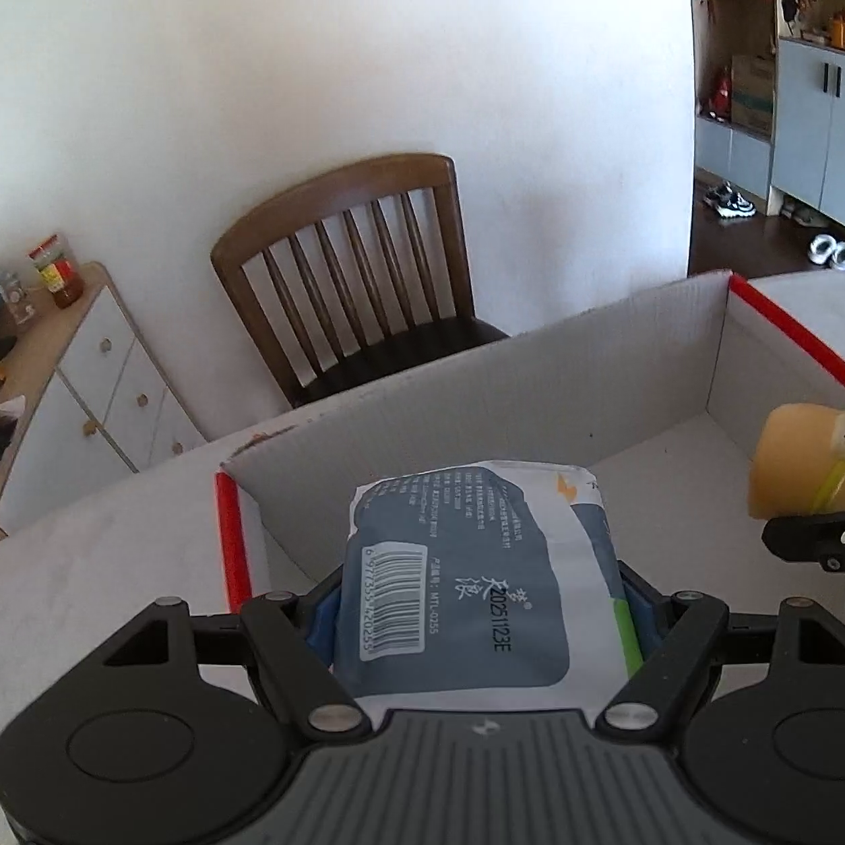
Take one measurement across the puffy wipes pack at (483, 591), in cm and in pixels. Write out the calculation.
Actual size ≈ 7.0 cm
Endpoints: (341, 594), (623, 589)
Size in the image = √((623 - 341)² + (594 - 589)²) = 282 px
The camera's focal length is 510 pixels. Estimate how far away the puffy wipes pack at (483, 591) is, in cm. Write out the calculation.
Depth = focal length · actual size / size in the image = 510 · 7.0 / 282 = 12.7 cm
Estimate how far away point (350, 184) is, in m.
0.768
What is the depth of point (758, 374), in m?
0.252
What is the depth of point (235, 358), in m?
0.977
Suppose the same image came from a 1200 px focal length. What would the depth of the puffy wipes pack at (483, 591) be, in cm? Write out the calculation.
Depth = focal length · actual size / size in the image = 1200 · 7.0 / 282 = 29.8 cm
